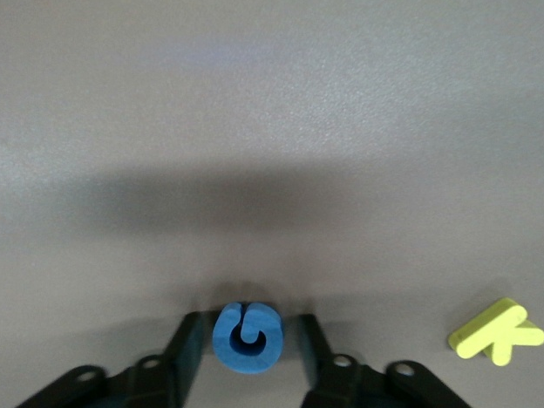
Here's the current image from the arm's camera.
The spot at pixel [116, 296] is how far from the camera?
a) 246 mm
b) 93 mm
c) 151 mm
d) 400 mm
c
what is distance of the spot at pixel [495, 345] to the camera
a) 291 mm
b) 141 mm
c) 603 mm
b
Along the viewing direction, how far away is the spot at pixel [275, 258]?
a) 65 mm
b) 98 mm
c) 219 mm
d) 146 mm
d
